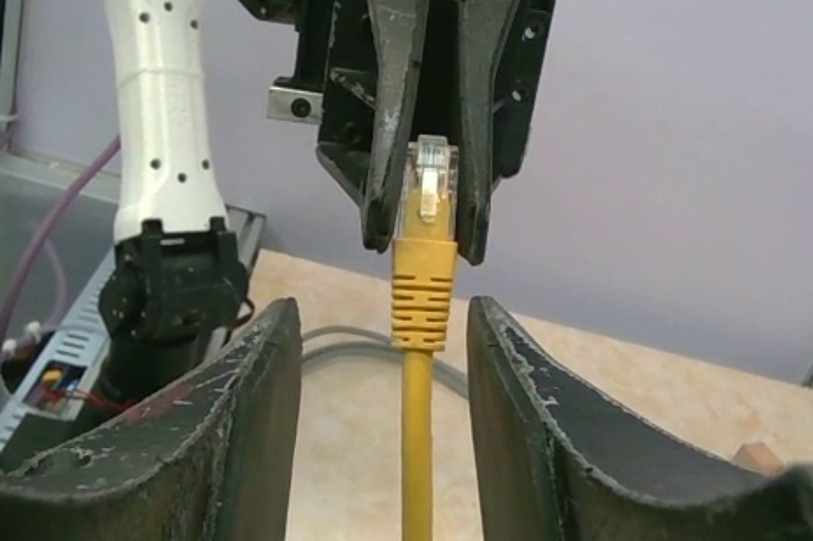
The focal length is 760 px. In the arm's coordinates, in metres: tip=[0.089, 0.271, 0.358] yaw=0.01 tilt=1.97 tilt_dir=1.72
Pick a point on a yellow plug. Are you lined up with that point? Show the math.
Yellow plug: pixel (424, 249)
Going straight down, the gripper lands at: (386, 316)
Error right in the picture ~ 0.002 m
Error up in the picture ~ 0.004 m
Picture right, in the arm's axes = (cos(yaw), sin(yaw)) = (cos(0.01), sin(0.01)) = (1.000, 0.010)
Picture up, in the arm's axes = (-sin(yaw), cos(yaw)) = (-0.010, 1.000)
Move = error right * picture right + error up * picture up = 0.002 * (1.000, 0.010) + 0.004 * (-0.010, 1.000) = (0.002, 0.004) m
Goal = tip + move = (0.089, 0.271) + (0.002, 0.004) = (0.091, 0.275) m
Length of the move = sqrt(0.002**2 + 0.004**2) = 0.004 m
Lined up (within 0.02 m)? 0.004 < 0.02, so yes
